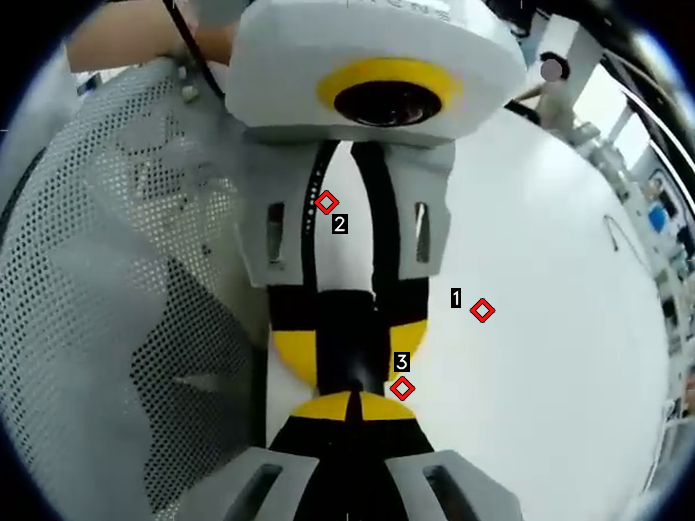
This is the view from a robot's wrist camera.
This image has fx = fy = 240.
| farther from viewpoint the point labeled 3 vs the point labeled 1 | the point labeled 1 |
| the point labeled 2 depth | 0.20 m |
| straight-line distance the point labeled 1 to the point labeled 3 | 0.09 m |
